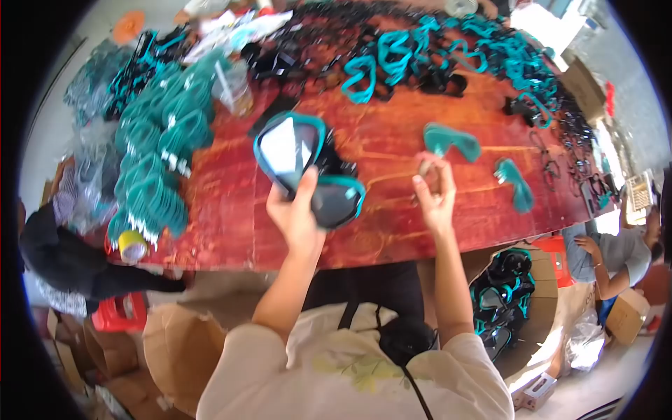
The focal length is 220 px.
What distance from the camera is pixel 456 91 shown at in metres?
0.517

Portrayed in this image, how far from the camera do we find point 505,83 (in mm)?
563

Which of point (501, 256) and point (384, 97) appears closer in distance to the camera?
point (384, 97)

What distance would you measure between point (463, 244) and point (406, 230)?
0.139 meters

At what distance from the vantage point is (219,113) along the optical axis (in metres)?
0.502

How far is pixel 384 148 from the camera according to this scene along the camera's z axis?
479mm

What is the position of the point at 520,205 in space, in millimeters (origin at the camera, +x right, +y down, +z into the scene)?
(467, -26, 446)

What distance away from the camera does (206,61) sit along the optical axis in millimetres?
405

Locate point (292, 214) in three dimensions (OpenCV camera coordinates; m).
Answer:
(-0.067, 0.000, 0.256)

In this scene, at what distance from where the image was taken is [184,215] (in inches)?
16.35

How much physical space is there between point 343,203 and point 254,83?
0.494 m

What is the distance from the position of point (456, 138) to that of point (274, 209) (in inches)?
17.37

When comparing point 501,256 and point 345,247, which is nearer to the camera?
point 345,247

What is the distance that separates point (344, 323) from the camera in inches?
16.43

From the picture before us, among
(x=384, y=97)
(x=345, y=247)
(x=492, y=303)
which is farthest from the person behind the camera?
(x=492, y=303)

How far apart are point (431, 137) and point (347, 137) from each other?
7.78 inches

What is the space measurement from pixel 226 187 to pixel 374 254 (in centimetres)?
37.0

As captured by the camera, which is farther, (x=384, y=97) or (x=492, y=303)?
(x=492, y=303)

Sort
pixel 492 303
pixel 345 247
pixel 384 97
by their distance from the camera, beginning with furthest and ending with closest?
pixel 492 303, pixel 384 97, pixel 345 247

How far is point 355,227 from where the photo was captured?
1.427 feet

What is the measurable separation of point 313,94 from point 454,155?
1.327 ft

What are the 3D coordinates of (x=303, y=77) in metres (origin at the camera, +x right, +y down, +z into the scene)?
(-0.130, -0.402, 0.527)

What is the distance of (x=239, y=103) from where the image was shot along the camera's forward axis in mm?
463
